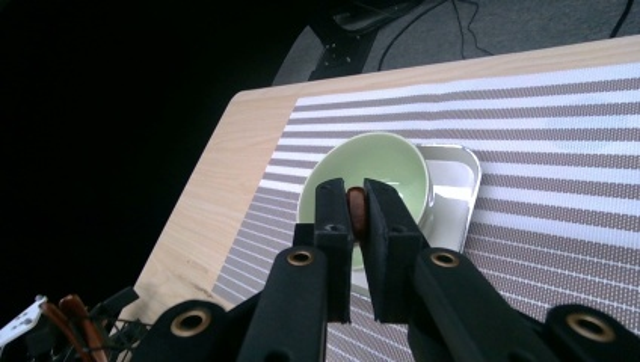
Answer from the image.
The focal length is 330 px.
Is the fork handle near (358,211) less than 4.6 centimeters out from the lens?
no

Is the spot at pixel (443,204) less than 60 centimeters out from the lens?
yes

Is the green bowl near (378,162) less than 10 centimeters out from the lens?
no

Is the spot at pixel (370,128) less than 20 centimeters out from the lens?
no

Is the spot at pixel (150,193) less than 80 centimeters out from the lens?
no

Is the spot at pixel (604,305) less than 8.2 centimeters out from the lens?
no

